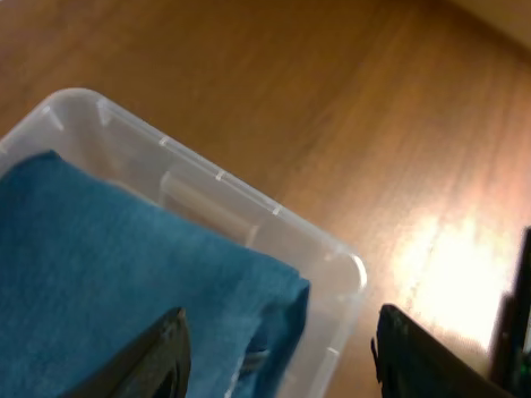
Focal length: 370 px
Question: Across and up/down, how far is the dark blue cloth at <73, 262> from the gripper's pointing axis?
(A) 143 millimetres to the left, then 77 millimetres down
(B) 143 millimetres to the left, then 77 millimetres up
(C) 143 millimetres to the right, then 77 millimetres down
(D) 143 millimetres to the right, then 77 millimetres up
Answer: (A)

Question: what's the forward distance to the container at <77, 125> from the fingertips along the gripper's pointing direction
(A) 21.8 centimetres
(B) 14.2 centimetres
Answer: (A)

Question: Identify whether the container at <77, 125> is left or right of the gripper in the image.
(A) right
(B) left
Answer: (B)

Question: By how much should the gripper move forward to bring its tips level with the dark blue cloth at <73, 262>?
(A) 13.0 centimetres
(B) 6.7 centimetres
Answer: (A)

